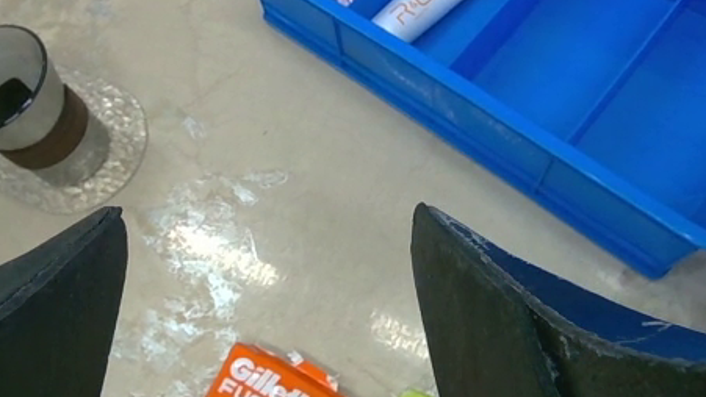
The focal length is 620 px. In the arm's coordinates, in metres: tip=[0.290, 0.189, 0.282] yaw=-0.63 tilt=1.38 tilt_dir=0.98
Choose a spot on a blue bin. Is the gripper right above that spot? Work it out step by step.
Blue bin: pixel (595, 74)
Where the gripper would land: (362, 377)
Offset right in the image ≈ 0.175 m
Offset up in the image ≈ 0.192 m
Image right, in the arm's axes = (cos(yaw), sin(yaw)) = (cos(-0.63), sin(-0.63)) = (0.808, -0.589)
Image up, in the arm's axes = (-sin(yaw), cos(yaw)) = (0.589, 0.808)
Move = offset right × image right + offset up × image up = 0.175 × (0.808, -0.589) + 0.192 × (0.589, 0.808) = (0.254, 0.052) m
Goal = tip + move = (0.290, 0.189) + (0.254, 0.052) = (0.544, 0.241) m
Distance to move = √(0.254² + 0.052²) = 0.259 m
Lined up (within 0.02 m)? 0.259 ≥ 0.02, so no
